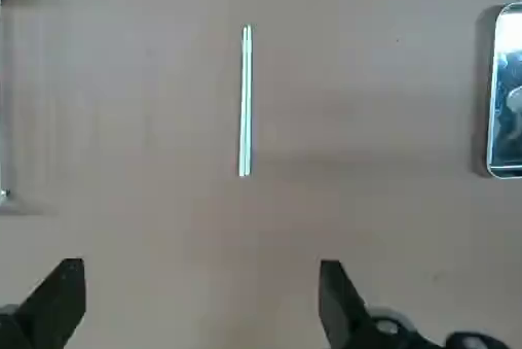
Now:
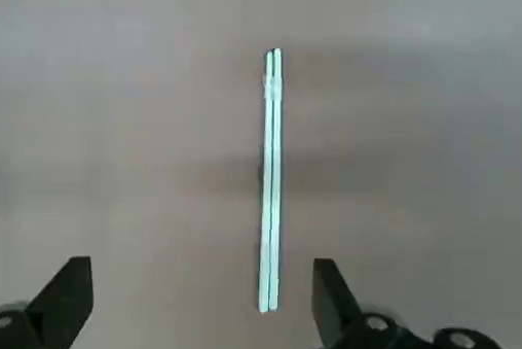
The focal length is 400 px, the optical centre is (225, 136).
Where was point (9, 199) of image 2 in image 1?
[101, 108]
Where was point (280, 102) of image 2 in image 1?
[250, 55]
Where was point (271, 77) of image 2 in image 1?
[246, 41]
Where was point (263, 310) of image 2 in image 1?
[241, 175]
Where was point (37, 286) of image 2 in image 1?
[113, 161]
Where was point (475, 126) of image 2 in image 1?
[358, 69]
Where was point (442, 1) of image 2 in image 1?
[338, 1]
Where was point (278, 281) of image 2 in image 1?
[252, 158]
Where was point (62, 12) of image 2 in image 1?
[137, 4]
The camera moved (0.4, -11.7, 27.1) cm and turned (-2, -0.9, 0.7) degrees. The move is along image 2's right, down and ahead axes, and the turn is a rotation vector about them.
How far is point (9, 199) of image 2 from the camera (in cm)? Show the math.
In image 1: (101, 108)
Lens distortion: small
Without the rotation = (101, 108) rotated by (2, 0.9, -0.7) degrees = (107, 96)
Disparity in y = 96 - 199 = -103 px
Pixels from centre = 96 - 136 = -40 px
Depth = (focal length * move down - pixels from centre * move ahead) / disparity = (400 * (-11.7) - (-40) * 27.1) / (-103) = (-4680 - (-1084)) / (-103) = -3596 / (-103) = 34.9 cm
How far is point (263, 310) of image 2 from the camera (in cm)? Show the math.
In image 1: (241, 175)
Lens distortion: small
Without the rotation = (241, 175) rotated by (2, 0.9, -0.7) degrees = (248, 161)
Disparity in y = 161 - 310 = -149 px
Pixels from centre = 161 - 136 = 25 px
Depth = (focal length * move down - pixels from centre * move ahead) / disparity = (400 * (-11.7) - 25 * 27.1) / (-149) = (-4680 - 677.5) / (-149) = -5357.5 / (-149) = 36.0 cm
